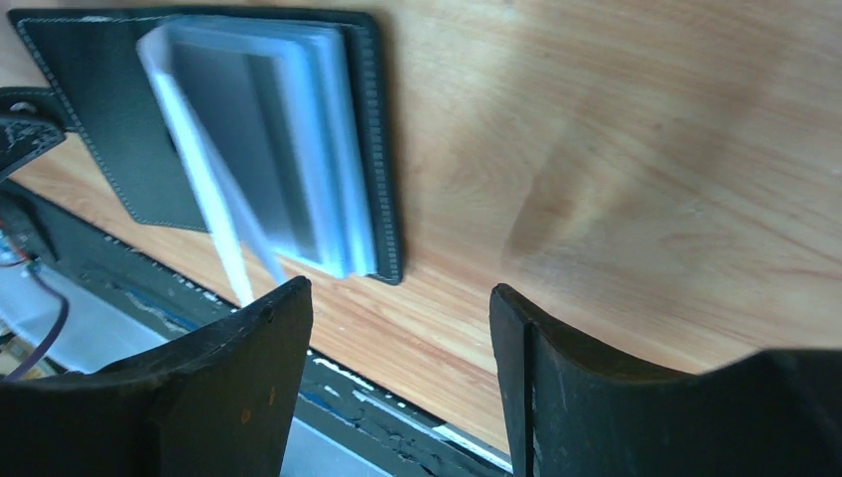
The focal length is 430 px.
- Estimate how far the black card holder at (x=79, y=42) sits to the left or right of the gripper tips. Report lengths in centimetres.
- 12.3cm to the left
- How much reach is still needed along the approach axis to get level with the black card holder at (x=79, y=42) in centimetres?
- about 7.8cm
